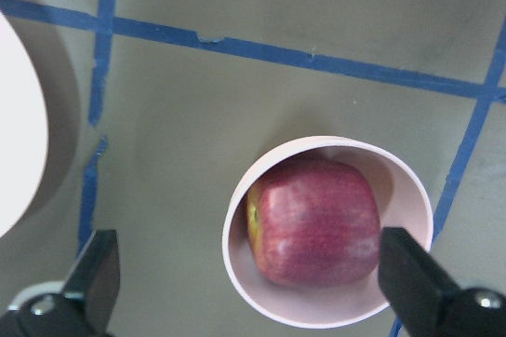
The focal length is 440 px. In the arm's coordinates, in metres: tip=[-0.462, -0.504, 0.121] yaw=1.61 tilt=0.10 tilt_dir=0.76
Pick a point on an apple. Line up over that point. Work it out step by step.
Apple: pixel (311, 207)
Where the gripper would land: (225, 142)
Error right in the picture: about 0.039 m
Error up in the picture: about -0.018 m
Picture right, in the arm's axes = (cos(yaw), sin(yaw)) = (cos(1.61), sin(1.61)) = (-0.039, 0.999)
Picture up, in the arm's axes = (-sin(yaw), cos(yaw)) = (-0.999, -0.039)
Move = error right * picture right + error up * picture up = 0.039 * (-0.039, 0.999) + (-0.018) * (-0.999, -0.039) = (0.016, 0.040) m
Target = tip + move = (-0.462, -0.504) + (0.016, 0.040) = (-0.446, -0.464) m
Distance to move = sqrt(0.016^2 + 0.040^2) = 0.043 m
Lined up before moving (within 0.02 m)? 0.043 >= 0.02, so no
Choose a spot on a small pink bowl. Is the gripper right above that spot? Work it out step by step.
Small pink bowl: pixel (399, 193)
Where the gripper would land: (225, 142)
Error right in the picture: about 0.100 m
Error up in the picture: about -0.025 m
Picture right, in the arm's axes = (cos(yaw), sin(yaw)) = (cos(1.61), sin(1.61)) = (-0.039, 0.999)
Picture up, in the arm's axes = (-sin(yaw), cos(yaw)) = (-0.999, -0.039)
Move = error right * picture right + error up * picture up = 0.100 * (-0.039, 0.999) + (-0.025) * (-0.999, -0.039) = (0.021, 0.101) m
Target = tip + move = (-0.462, -0.504) + (0.021, 0.101) = (-0.441, -0.403) m
Distance to move = sqrt(0.021^2 + 0.101^2) = 0.103 m
Lined up (within 0.02 m)? 0.103 >= 0.02, so no
